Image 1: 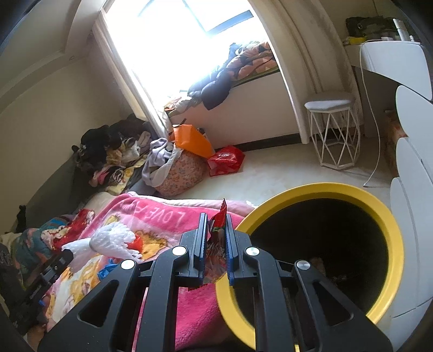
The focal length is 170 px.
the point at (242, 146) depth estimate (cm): 164.8
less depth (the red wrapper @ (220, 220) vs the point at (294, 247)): red wrapper @ (220, 220)
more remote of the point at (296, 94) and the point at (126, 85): point at (126, 85)
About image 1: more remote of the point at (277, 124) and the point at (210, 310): point at (277, 124)
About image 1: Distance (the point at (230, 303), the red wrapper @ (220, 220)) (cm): 14.2
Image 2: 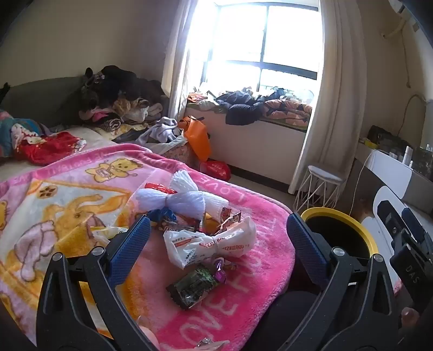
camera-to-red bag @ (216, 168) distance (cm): 165.2
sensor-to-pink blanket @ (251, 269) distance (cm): 25.6
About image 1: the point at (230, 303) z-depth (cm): 16.5
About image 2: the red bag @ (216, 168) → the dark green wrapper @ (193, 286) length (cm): 147.0
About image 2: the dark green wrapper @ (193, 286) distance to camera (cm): 19.5
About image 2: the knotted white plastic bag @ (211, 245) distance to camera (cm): 24.5
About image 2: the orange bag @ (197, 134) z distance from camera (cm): 157.9
